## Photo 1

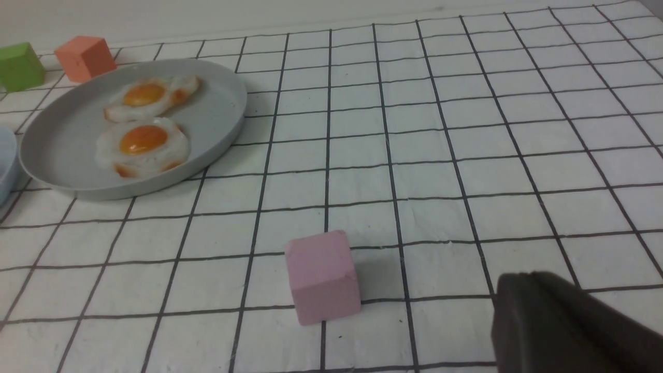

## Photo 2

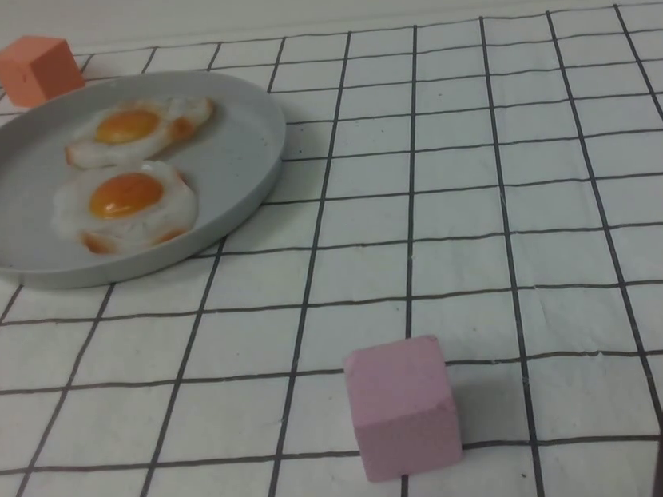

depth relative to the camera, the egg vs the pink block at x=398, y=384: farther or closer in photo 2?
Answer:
Farther
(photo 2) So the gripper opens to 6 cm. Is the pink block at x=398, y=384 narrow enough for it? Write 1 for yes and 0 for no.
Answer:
1
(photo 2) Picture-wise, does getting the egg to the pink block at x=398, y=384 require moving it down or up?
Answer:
Down
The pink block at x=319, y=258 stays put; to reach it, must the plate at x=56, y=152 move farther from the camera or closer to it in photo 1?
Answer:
Closer
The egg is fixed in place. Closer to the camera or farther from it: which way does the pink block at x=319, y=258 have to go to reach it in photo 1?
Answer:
Farther
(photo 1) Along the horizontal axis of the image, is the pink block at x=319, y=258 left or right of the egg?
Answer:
Right
